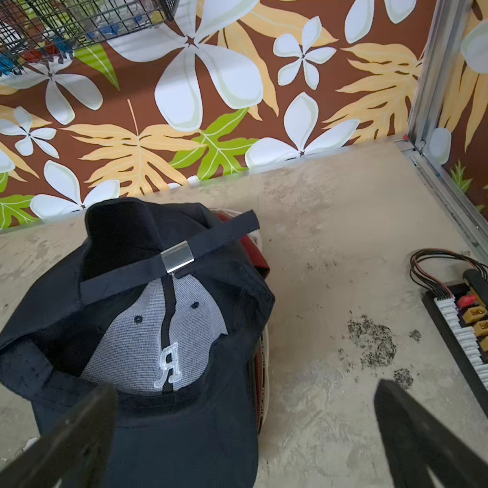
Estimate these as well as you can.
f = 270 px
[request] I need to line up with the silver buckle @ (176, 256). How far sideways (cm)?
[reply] Left 4.7 cm
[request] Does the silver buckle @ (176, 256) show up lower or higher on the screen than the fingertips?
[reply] Higher
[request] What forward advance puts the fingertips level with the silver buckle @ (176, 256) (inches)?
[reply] Approximately 3.9 in
